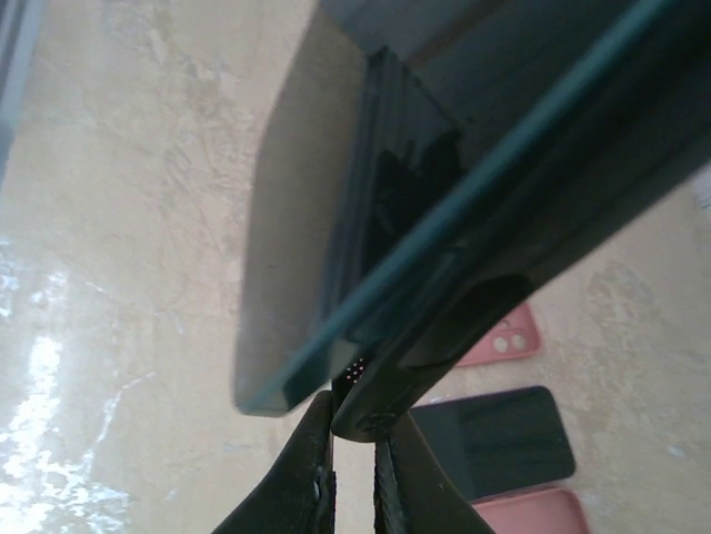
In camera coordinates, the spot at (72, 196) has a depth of 0.359 metres.
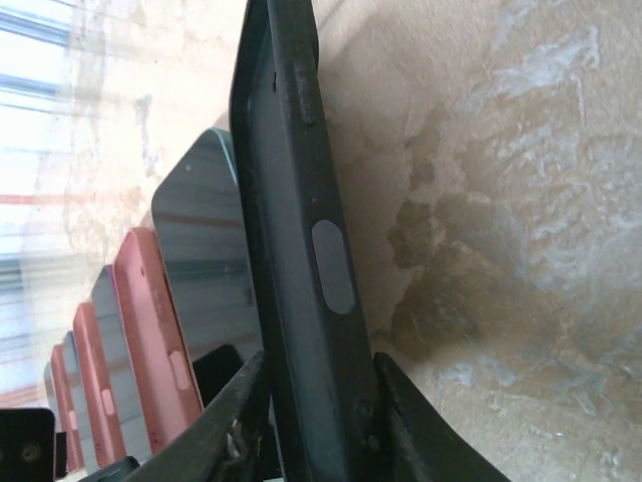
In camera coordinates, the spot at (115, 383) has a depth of 0.327 metres.
